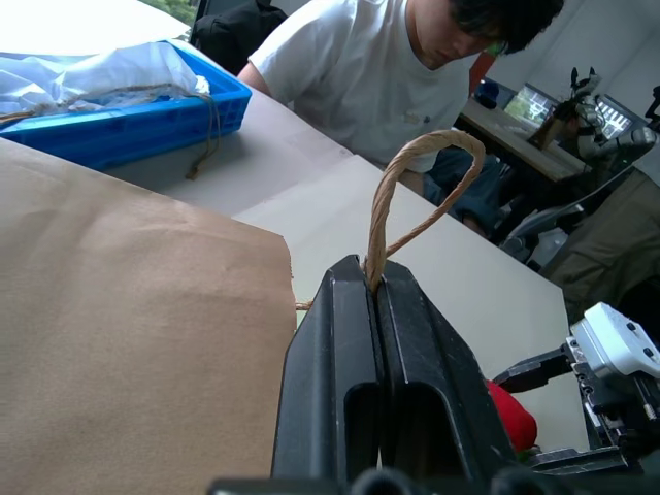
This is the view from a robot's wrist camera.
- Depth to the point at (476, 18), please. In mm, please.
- Close to 636 mm.
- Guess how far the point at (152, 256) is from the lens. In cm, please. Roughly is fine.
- I'd estimate 15 cm.
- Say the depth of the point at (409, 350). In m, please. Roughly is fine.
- The camera is 0.06 m from the point at (409, 350).
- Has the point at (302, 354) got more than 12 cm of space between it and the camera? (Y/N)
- N.
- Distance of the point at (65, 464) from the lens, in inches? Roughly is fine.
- I'd estimate 4 in.
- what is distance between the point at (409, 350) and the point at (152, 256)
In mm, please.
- 119 mm or so.
